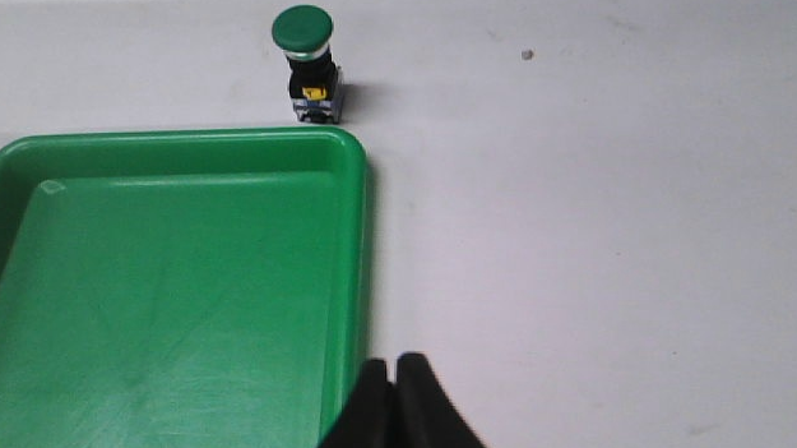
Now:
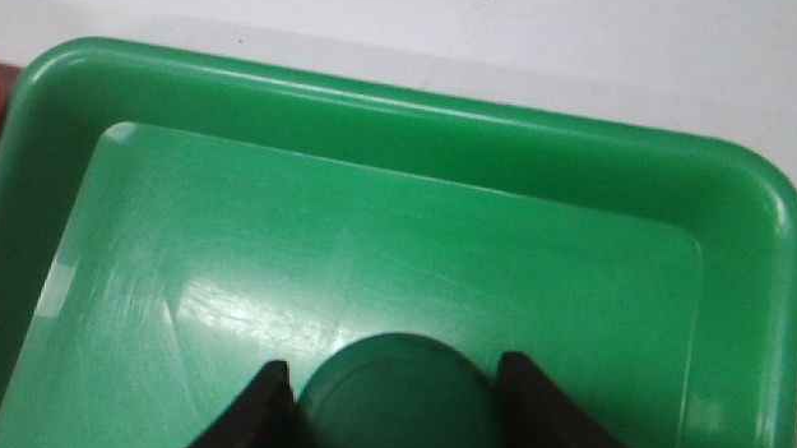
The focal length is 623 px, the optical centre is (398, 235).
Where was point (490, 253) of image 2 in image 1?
[253, 205]
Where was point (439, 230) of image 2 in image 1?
[226, 200]
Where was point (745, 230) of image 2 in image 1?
[353, 162]
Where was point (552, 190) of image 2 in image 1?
[278, 170]
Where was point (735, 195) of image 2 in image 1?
[347, 150]
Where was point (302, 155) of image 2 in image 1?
[152, 179]
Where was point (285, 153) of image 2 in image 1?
[142, 180]
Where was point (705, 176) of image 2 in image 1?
[335, 145]
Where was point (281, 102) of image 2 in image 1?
[135, 149]
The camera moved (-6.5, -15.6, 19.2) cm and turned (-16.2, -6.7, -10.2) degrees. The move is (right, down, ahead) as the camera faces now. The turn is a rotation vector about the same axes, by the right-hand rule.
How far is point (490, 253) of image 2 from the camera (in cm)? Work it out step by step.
Same point in image 1: (253, 205)
Lens distortion: small
With the camera's turn undone = (253, 205) rotated by (16.2, 6.7, 10.2) degrees = (346, 4)
Parallax in y = 4 - 253 = -249 px
Pixels from centre = 4 - 235 = -231 px
Depth = (focal length · move down - pixels from centre · move ahead) / parallax = (623 · (-15.6) - (-231) · 19.2) / (-249) = (-9718.8 - (-4435.2)) / (-249) = -5283.6 / (-249) = 21.2 cm
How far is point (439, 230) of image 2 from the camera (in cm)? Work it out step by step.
Same point in image 1: (226, 200)
Lens distortion: small
With the camera's turn undone = (226, 200) rotated by (16.2, 6.7, 10.2) degrees = (319, -6)
Parallax in y = -6 - 230 = -236 px
Pixels from centre = -6 - 235 = -241 px
Depth = (focal length · move down - pixels from centre · move ahead) / parallax = (623 · (-15.6) - (-241) · 19.2) / (-236) = (-9718.8 - (-4627.2)) / (-236) = -5091.6 / (-236) = 21.6 cm
